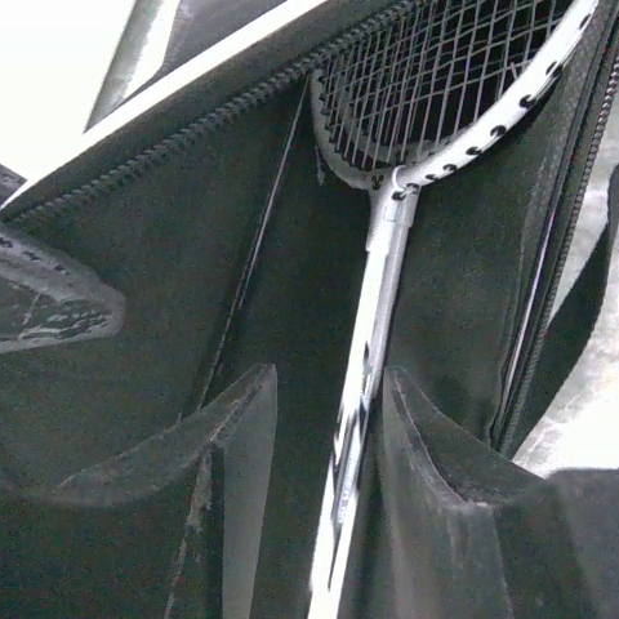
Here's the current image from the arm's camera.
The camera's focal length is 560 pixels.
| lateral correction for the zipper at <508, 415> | right |
